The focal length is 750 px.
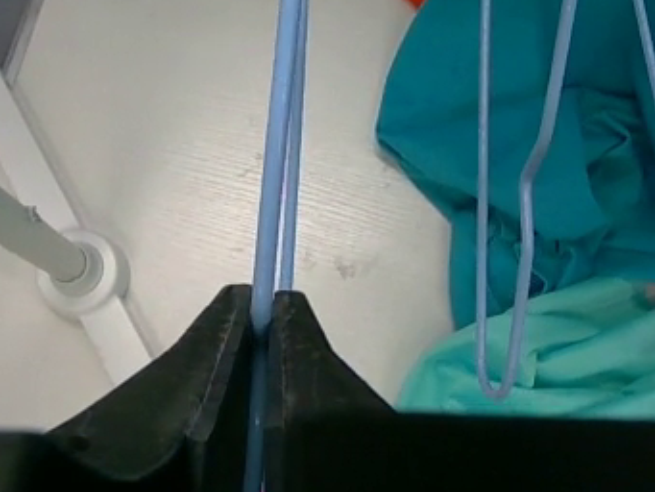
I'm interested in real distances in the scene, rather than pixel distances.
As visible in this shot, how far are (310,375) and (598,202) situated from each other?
44.2 centimetres

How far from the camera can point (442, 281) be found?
51.8cm

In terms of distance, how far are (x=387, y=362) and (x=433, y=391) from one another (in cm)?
3.6

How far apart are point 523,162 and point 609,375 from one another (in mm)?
143

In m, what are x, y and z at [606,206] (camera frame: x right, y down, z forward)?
(0.182, -0.026, 0.501)

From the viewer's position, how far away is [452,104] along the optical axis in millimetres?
527

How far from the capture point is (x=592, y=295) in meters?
0.478

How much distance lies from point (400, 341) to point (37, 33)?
14.07 inches

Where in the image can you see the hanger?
(291, 33)

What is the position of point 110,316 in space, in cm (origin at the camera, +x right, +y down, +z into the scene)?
(-14.3, 4.6, 48.8)

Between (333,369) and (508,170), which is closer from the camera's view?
(333,369)

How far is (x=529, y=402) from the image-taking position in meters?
0.469

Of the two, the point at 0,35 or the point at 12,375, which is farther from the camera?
the point at 0,35

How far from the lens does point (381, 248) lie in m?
0.523

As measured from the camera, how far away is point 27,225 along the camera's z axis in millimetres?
366

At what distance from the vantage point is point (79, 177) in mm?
533

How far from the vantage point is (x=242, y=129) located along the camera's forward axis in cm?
54.1

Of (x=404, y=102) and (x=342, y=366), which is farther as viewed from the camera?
(x=404, y=102)
